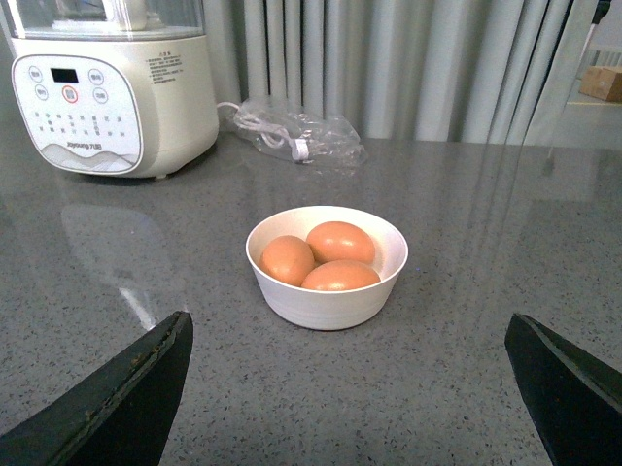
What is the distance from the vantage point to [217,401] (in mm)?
222

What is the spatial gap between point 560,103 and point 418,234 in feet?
1.45

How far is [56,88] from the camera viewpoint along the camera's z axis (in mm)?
419

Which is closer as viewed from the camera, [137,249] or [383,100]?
[137,249]

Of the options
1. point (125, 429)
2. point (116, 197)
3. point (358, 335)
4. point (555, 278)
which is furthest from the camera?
point (116, 197)

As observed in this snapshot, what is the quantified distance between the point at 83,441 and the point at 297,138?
21.24 inches

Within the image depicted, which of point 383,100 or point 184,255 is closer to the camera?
point 184,255

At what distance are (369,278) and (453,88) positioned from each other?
20.08 inches

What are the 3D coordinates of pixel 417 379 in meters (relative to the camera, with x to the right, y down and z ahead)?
(0.065, 0.087, 0.236)

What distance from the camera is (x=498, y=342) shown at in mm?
264

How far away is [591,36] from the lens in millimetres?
602

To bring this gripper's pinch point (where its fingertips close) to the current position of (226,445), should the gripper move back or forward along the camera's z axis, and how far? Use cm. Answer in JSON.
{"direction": "forward", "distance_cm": 9.9}

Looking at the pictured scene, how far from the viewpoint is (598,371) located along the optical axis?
0.247 ft

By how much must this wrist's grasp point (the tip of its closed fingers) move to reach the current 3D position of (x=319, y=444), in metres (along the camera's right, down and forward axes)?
(-0.004, 0.085, 0.100)

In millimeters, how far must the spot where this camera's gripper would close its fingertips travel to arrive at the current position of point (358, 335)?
175

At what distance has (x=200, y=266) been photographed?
13.34 inches

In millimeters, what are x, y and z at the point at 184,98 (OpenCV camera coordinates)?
(-155, -170, 468)

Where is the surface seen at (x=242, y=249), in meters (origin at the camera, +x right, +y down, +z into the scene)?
(-0.065, 0.011, 0.365)

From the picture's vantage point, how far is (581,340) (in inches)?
10.49

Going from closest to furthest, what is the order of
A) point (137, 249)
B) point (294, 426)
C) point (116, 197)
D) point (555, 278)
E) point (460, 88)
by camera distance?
point (294, 426) < point (555, 278) < point (137, 249) < point (116, 197) < point (460, 88)

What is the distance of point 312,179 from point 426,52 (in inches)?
12.32

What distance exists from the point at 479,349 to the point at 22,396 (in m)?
0.28

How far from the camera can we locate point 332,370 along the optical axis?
9.52 inches

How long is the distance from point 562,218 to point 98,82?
20.78 inches

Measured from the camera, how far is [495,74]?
615mm

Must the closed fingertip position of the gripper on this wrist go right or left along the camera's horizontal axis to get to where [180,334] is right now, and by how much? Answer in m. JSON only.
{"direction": "left", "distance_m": 0.040}

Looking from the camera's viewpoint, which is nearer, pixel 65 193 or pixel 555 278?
pixel 555 278
